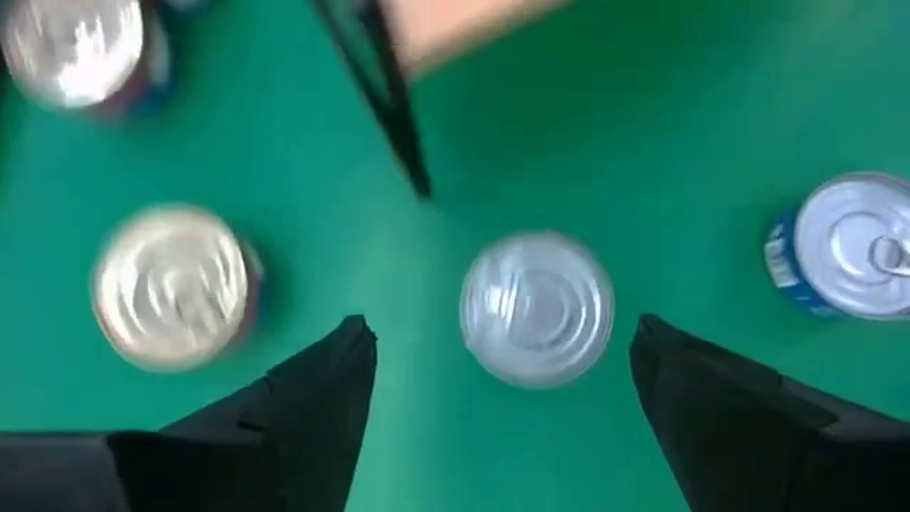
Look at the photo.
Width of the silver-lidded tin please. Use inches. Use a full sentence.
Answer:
The physical width of the silver-lidded tin comes out to 3.4 in.
